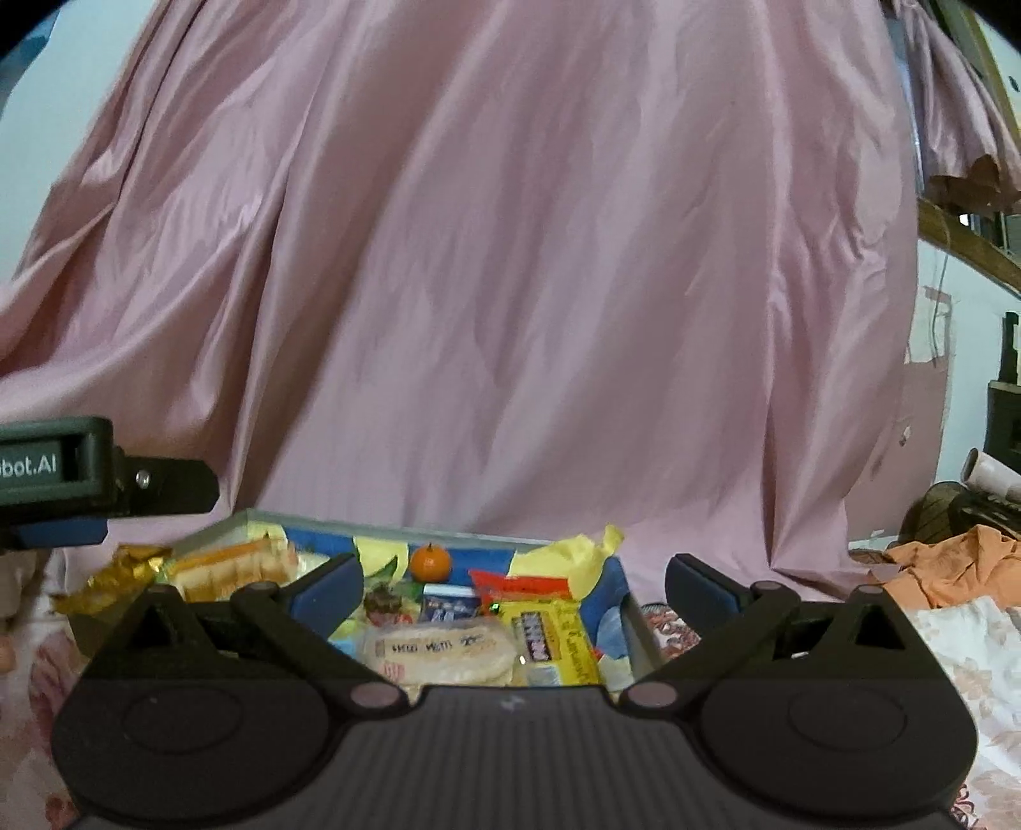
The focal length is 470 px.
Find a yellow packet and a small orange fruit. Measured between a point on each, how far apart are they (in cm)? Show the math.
Yellow packet: pixel (547, 629), depth ≈ 25.8 cm
Small orange fruit: pixel (431, 563), depth ≈ 37.4 cm
Gap across the image ≈ 8.8 cm
Depth gap = 37.4 − 25.8 = 11.6 cm
Distance = √(gap across the image² + depth gap²) = √(8.8² + 11.6²) = 14.6 cm
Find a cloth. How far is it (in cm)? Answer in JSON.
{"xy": [533, 269], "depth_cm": 41.9}
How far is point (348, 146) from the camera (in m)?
0.344
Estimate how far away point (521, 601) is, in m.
0.316
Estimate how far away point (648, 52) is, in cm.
34.6
